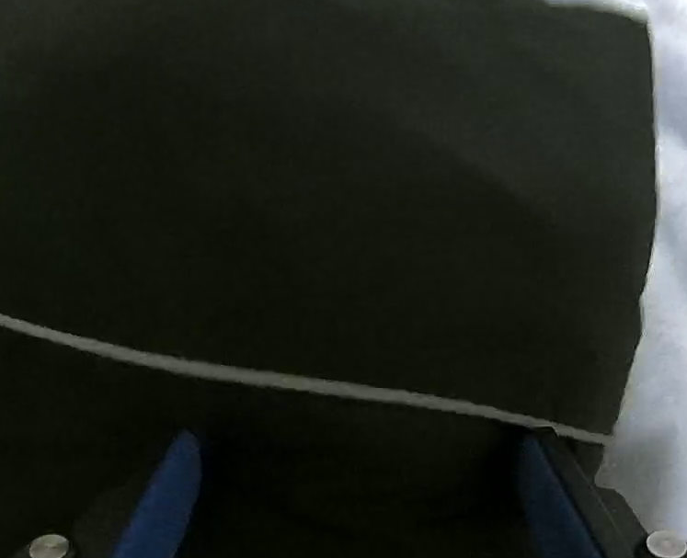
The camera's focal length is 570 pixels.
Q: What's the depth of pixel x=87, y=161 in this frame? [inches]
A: 5.7
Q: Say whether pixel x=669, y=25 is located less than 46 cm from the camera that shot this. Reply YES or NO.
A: YES
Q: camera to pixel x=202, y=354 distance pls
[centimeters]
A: 12.7
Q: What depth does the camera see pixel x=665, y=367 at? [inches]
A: 6.1
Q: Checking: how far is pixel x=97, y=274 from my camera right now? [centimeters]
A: 13.5
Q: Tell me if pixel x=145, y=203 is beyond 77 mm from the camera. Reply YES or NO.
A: YES
